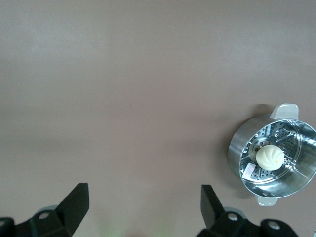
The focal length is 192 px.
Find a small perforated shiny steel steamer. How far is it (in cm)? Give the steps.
Location: (292, 179)
Edge pixels: (250, 118), (301, 188)
Size in the image = sqrt((301 - 250)**2 + (188 - 118)**2) = 87 px
Actual size ~ 24.7 cm
Distance from the camera = focal length * actual size / size in the image = 192 * 24.7 / 87 = 54.5 cm
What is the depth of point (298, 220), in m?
0.68
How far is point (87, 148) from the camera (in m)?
0.56
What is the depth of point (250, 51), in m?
0.52
